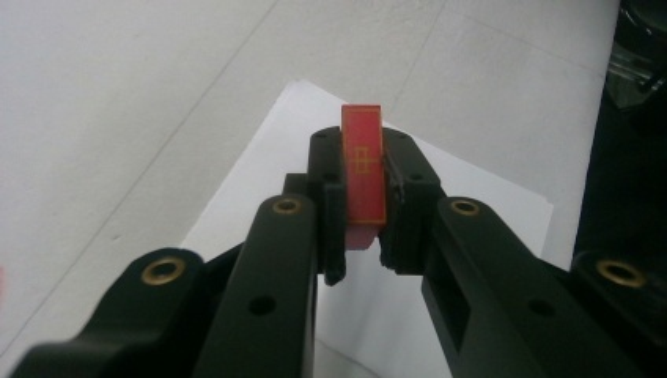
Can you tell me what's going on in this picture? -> A dark two-fingered gripper is holding a small rectangular object above a sheet of paper on a pale surface.
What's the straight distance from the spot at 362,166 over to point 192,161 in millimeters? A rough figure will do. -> Around 99 mm.
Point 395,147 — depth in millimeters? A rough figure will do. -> Approximately 102 mm.
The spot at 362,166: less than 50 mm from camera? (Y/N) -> N.
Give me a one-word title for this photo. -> Grip
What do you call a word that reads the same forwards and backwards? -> It is called a palindrome.
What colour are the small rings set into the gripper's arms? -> Brassy gold
